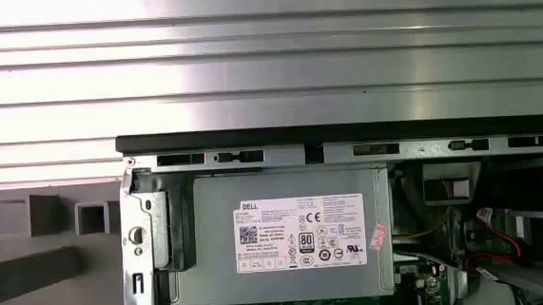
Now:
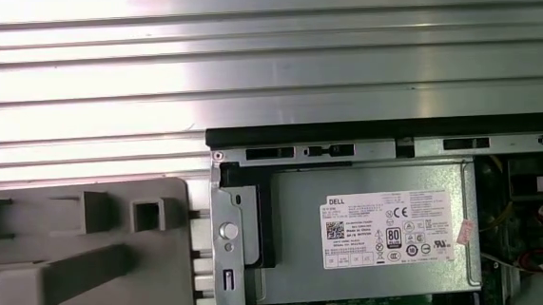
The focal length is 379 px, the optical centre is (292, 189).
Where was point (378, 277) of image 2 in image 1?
[292, 282]
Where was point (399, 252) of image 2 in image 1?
[312, 256]
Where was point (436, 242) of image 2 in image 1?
[348, 247]
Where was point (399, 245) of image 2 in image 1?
[312, 250]
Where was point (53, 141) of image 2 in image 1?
[6, 144]
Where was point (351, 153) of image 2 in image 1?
[261, 159]
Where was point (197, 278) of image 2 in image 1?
hidden
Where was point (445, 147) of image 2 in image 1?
[355, 153]
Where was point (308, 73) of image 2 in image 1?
[258, 77]
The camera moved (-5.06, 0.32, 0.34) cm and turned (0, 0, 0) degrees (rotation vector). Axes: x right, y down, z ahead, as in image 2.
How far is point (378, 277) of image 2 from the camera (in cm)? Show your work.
In image 1: (292, 282)
Lens distortion: small
With the camera's turn undone = (292, 282) rotated by (0, 0, 0) degrees = (292, 282)
Parallax in x = 292 − 378 = -86 px
Pixels from centre = 292 − 292 = 0 px
Depth = (focal length × move right − pixels from centre × move ahead) / parallax = (379 × (-5.06) − 0 × 0.34) / (-86) = (-1917.74 − 0) / (-86) = -1917.74 / (-86) = 22.3 cm
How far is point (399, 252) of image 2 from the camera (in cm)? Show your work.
In image 1: (312, 256)
Lens distortion: small
With the camera's turn undone = (312, 256) rotated by (0, 0, 0) degrees = (312, 256)
Parallax in x = 312 − 399 = -87 px
Pixels from centre = 312 − 292 = 20 px
Depth = (focal length × move right − pixels from centre × move ahead) / parallax = (379 × (-5.06) − 20 × 0.34) / (-87) = (-1917.74 − 6.8) / (-87) = -1924.54 / (-87) = 22.1 cm
